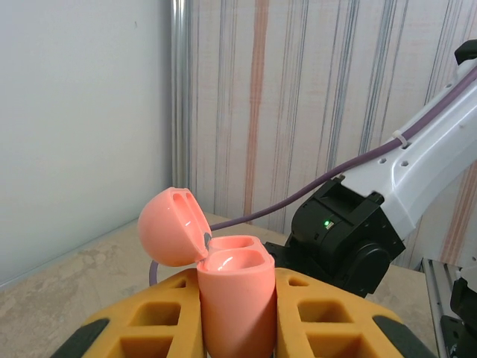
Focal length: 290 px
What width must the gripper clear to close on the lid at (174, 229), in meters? 0.021 meters
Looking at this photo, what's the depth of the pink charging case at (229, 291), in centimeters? 7.0 centimeters
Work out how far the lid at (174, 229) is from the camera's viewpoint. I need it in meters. 0.074 meters
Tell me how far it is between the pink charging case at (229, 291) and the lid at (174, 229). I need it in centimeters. 2.0 centimeters
